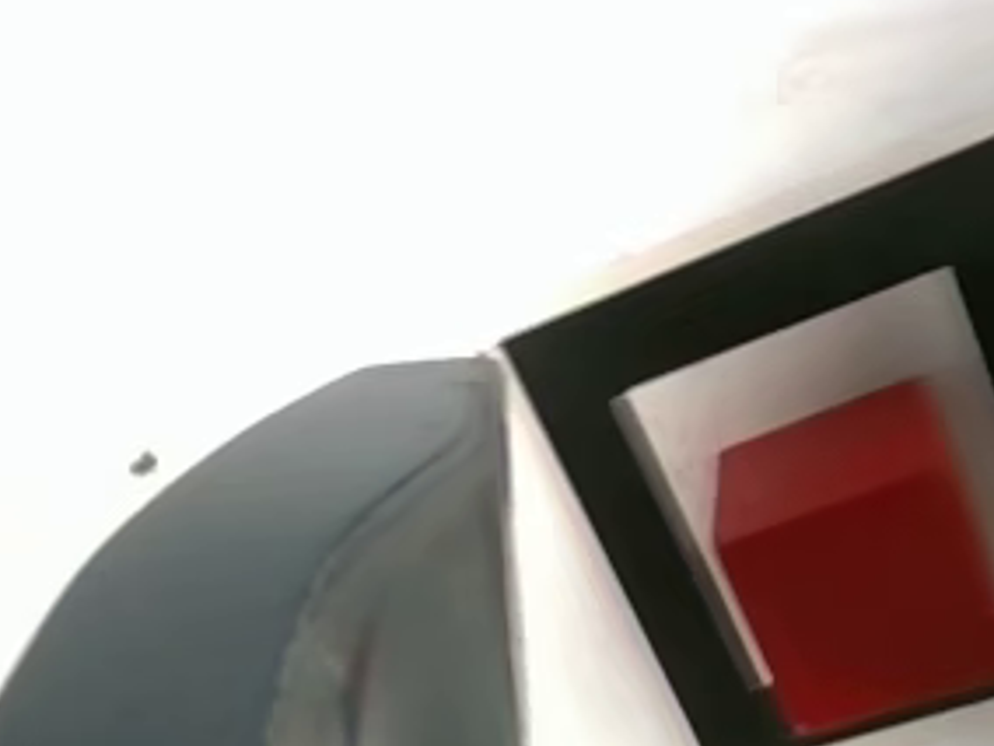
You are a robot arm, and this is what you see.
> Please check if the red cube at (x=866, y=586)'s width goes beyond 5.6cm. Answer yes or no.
No
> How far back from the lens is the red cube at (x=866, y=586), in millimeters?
224mm
